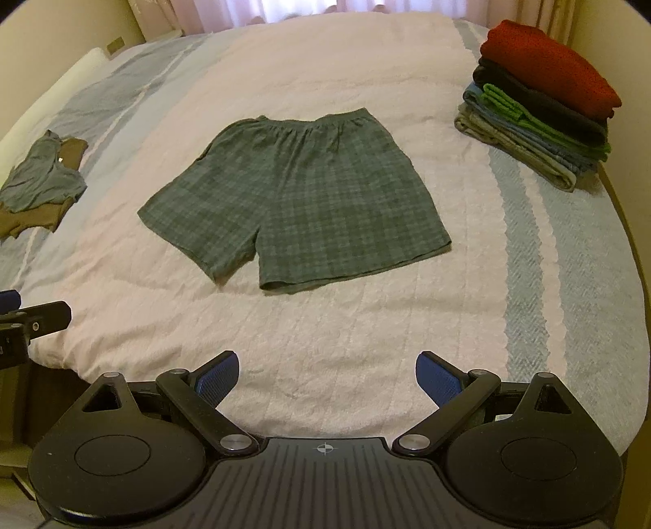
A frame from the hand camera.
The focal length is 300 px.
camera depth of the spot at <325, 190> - 47.7 centimeters
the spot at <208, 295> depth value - 43.4 centimeters
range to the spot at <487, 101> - 44.2 centimeters
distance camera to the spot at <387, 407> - 32.3 centimeters
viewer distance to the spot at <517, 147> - 45.8 centimeters
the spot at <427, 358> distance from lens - 11.7 centimeters
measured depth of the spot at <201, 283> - 44.7 centimeters
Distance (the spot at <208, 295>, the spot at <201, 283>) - 2.8 centimeters
